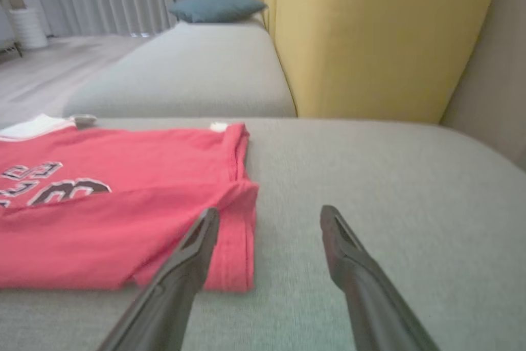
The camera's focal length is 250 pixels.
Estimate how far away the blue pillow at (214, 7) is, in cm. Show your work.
Real size: about 58.7 cm
Endpoints: (169, 7), (265, 7)
Size in pixels = 265 - 169 = 96 px
Depth = focal length * real size / size in pixels = 250 * 58.7 / 96 = 152.9 cm
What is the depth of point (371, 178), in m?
0.279
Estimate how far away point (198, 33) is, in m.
1.119
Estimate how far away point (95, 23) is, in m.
3.049
